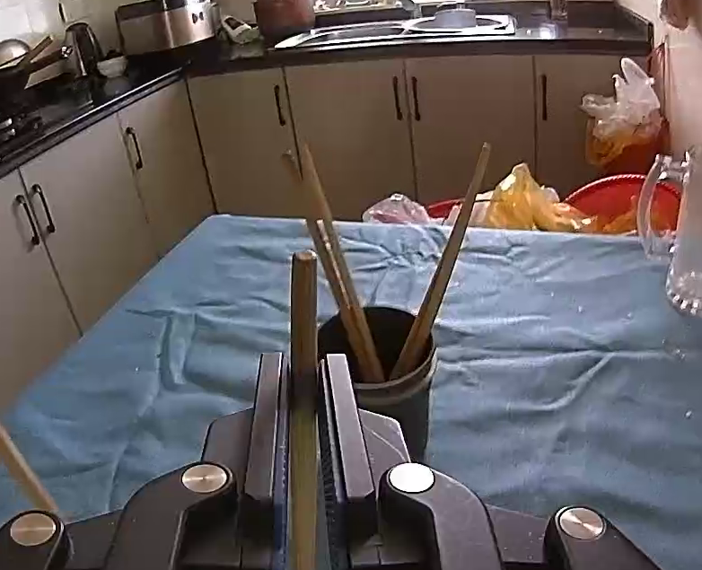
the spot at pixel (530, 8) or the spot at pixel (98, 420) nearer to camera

spot at pixel (98, 420)

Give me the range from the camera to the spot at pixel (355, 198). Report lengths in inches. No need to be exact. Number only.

69

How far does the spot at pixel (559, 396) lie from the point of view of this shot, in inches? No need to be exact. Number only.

17

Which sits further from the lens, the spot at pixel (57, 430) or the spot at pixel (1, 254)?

spot at pixel (1, 254)

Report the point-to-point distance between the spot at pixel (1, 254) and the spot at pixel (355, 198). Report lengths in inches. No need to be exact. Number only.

42

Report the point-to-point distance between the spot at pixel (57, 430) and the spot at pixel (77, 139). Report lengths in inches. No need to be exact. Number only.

41

